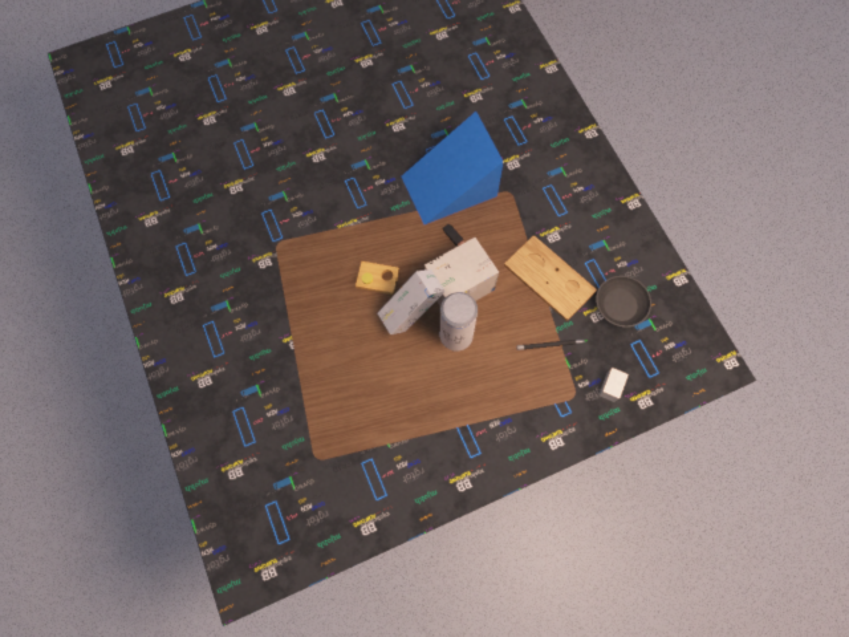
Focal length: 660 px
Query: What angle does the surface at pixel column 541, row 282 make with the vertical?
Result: around 90°
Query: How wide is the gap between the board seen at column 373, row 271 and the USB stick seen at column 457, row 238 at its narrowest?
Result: around 102 mm
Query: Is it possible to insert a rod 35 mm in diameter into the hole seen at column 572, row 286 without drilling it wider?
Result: no
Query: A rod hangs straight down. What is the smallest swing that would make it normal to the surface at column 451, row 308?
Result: around 1°
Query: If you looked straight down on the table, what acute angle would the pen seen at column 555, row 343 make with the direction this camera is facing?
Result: around 87°
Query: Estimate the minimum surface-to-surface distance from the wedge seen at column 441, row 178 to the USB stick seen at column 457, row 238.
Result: around 17 mm
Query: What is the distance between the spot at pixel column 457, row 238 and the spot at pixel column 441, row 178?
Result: around 104 mm
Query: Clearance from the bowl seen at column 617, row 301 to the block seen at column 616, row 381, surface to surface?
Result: around 71 mm
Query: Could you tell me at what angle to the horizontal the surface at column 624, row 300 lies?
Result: around 0°
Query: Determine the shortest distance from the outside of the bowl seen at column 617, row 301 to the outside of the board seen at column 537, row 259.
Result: around 8 mm
